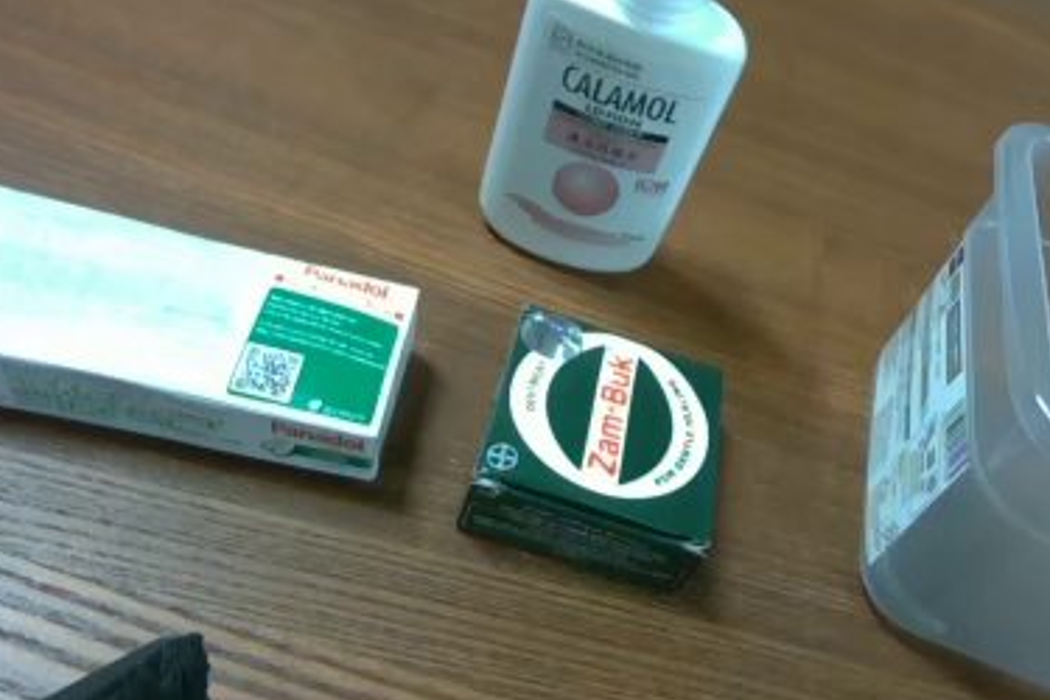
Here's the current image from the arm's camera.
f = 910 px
- Let's figure out how wide the small green Zam-Buk box at (600, 463) is.
- About 6.0 cm.
